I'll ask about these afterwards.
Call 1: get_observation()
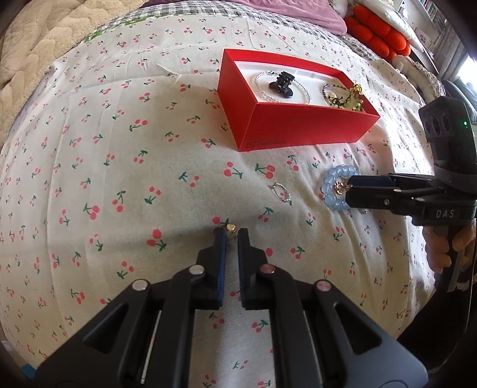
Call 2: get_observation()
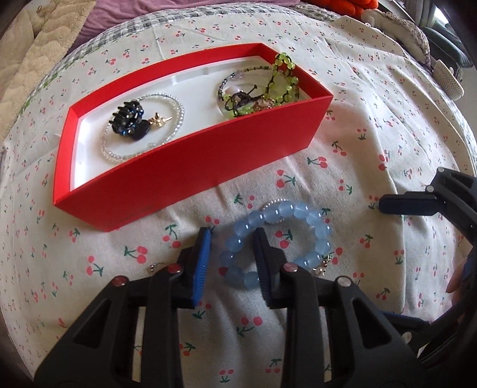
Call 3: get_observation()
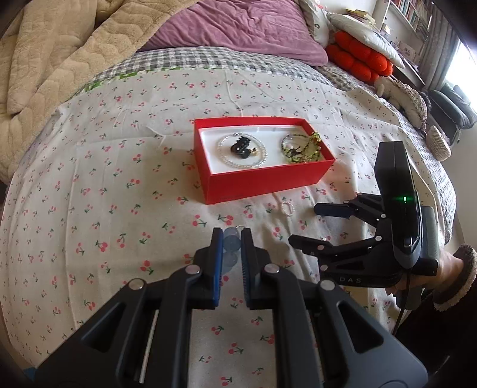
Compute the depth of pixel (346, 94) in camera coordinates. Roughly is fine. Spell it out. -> eighteen inches
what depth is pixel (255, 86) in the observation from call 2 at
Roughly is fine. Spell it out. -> five inches
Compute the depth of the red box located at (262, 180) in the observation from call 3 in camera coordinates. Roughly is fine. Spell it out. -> eight inches
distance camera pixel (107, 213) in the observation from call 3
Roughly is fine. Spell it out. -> seven inches
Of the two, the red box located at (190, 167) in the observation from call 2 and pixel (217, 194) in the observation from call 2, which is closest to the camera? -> the red box located at (190, 167) in the observation from call 2
